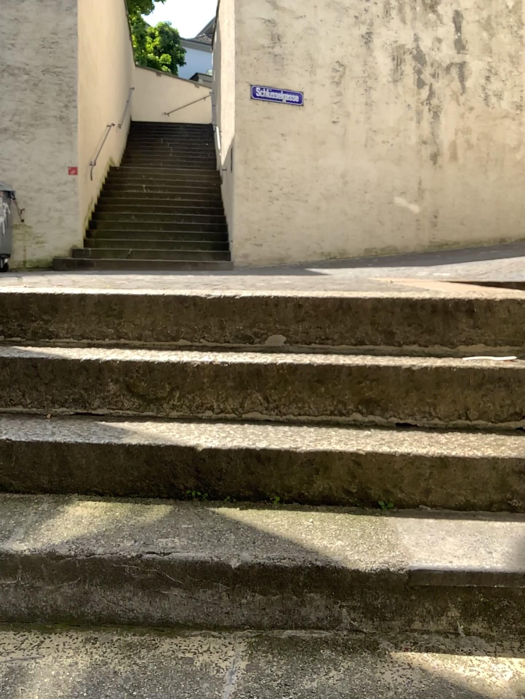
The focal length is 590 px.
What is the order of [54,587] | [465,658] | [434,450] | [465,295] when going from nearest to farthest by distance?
[465,658], [54,587], [434,450], [465,295]

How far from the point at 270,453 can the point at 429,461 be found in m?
0.39

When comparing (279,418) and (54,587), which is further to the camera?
(279,418)

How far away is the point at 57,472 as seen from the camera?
1.52 meters

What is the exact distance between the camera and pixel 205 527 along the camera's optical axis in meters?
1.33

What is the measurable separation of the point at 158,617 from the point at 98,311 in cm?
111

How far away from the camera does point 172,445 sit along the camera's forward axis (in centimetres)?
149

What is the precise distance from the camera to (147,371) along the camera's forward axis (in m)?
1.76

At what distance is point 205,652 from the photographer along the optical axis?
44.9 inches

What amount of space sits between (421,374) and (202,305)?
29.7 inches

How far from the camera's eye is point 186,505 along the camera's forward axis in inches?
56.9

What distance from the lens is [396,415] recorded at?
5.59 ft

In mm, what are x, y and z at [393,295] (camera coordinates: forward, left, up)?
(1923, -426, 172)

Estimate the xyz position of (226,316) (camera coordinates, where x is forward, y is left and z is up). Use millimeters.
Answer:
(1980, 123, 104)

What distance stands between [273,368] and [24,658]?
0.94 metres

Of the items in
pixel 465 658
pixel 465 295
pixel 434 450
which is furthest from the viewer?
pixel 465 295

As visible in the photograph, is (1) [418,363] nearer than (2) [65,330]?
Yes

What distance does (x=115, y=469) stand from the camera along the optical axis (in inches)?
59.2

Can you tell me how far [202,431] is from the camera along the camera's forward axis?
62.6 inches

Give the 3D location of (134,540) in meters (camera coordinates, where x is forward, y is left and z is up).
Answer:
(1.27, 0.28, -0.42)

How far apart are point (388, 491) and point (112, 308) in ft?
3.65

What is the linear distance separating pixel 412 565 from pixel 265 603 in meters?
0.31

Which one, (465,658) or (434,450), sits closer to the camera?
(465,658)
